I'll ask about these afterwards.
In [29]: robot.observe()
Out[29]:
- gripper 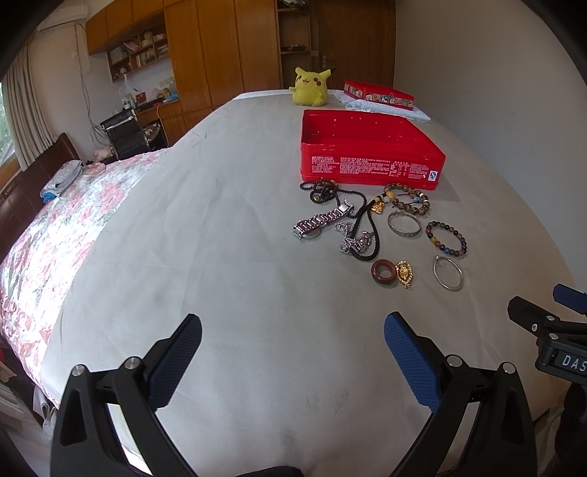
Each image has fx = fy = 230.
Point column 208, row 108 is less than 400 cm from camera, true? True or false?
true
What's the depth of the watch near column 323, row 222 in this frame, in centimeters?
27.9
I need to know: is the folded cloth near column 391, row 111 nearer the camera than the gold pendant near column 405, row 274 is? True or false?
false
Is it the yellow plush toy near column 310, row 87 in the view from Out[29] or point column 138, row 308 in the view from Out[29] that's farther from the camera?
yellow plush toy near column 310, row 87 in the view from Out[29]
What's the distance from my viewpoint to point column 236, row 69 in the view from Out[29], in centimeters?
160.1
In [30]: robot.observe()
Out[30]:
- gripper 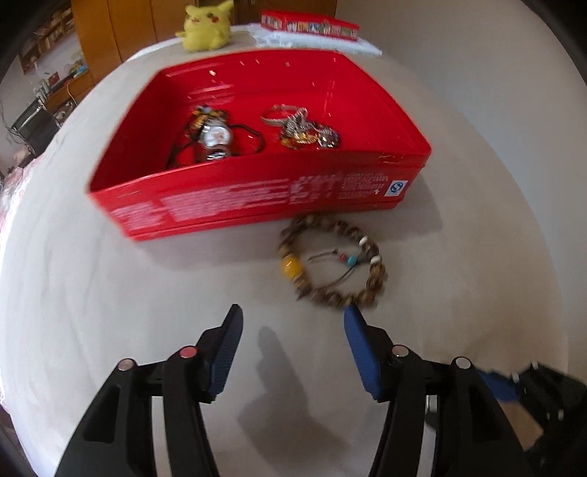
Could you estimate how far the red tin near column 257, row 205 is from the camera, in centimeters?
14.9
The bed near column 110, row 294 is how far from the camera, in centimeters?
13.5
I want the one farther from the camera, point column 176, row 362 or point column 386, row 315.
point column 386, row 315
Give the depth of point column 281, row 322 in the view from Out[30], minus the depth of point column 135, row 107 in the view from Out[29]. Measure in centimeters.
-189.0
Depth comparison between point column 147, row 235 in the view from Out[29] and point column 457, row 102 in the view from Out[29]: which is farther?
point column 457, row 102 in the view from Out[29]
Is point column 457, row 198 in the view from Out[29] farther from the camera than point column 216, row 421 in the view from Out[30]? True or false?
true
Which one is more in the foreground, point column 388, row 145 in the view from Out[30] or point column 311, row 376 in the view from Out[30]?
point column 311, row 376 in the view from Out[30]
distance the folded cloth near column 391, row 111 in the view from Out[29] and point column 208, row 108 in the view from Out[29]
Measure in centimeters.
201.5
